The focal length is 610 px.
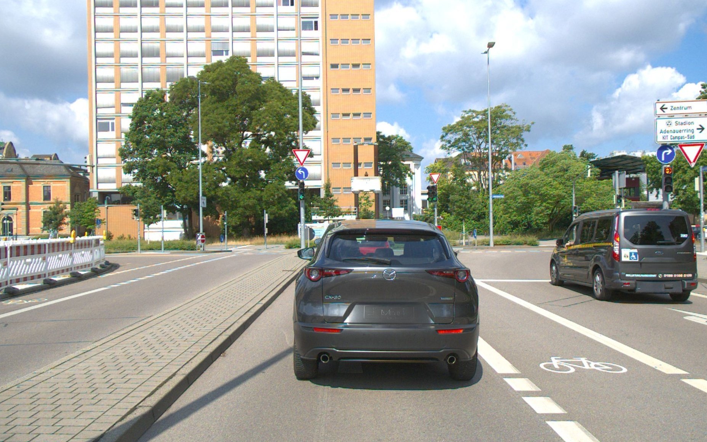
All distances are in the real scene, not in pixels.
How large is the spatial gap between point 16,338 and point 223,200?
57.0m

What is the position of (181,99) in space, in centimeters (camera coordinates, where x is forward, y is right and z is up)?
(7030, -1965, 1327)

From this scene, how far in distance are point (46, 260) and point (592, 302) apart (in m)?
13.6

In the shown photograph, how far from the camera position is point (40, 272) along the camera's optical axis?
16.1 m

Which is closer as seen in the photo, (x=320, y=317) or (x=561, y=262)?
(x=320, y=317)

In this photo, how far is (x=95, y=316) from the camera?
34.3 feet

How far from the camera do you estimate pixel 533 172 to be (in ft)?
191

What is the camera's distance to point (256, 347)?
7.48m

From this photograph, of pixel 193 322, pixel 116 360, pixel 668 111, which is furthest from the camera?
pixel 668 111

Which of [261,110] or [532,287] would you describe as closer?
[532,287]

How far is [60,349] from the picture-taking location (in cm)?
747

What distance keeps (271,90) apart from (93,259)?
51515 millimetres

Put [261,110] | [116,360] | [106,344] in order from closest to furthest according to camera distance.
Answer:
[116,360] → [106,344] → [261,110]

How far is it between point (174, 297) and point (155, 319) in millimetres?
4042

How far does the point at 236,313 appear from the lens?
945 cm

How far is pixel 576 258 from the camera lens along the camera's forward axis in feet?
46.4

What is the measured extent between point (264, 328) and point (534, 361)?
386 cm

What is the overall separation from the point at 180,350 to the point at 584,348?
4.82 meters

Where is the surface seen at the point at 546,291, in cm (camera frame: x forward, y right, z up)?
(1394, 440, -153)

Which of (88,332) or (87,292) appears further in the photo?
(87,292)

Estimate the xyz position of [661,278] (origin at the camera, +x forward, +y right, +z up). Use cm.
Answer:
(1192, 601, -106)

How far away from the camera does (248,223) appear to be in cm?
7131

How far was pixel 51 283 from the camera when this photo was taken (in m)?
16.5
